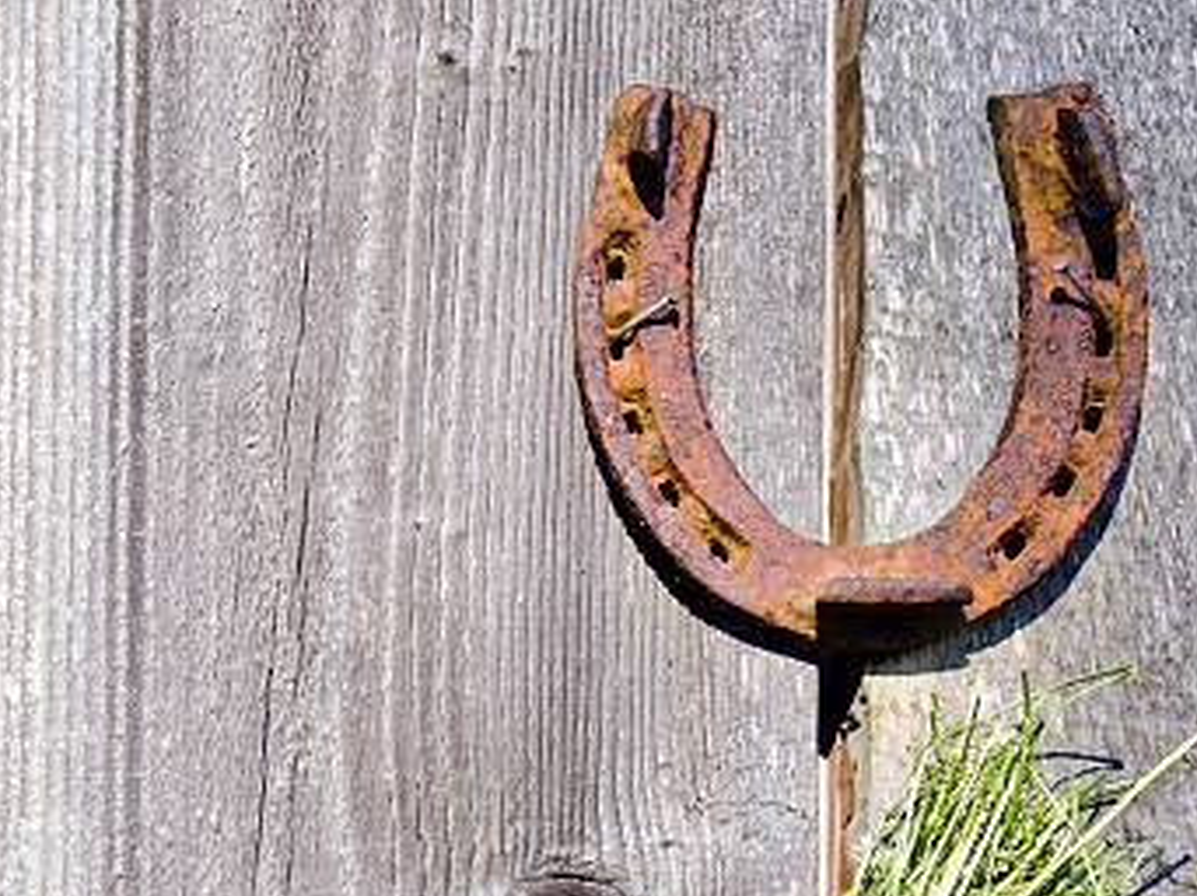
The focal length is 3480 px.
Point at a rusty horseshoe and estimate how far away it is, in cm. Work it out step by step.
Position in the image: (1002, 491)
Opposite edges: (582, 400), (1142, 372)
Apparent span = √((1142 - 582)² + (400 - 372)²) = 561 px
Actual span ≈ 13.3 cm
Depth = focal length · actual span / apparent span = 3480 · 13.3 / 561 = 82.5 cm
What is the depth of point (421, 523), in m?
0.82
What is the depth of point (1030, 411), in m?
0.83
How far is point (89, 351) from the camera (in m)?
0.81
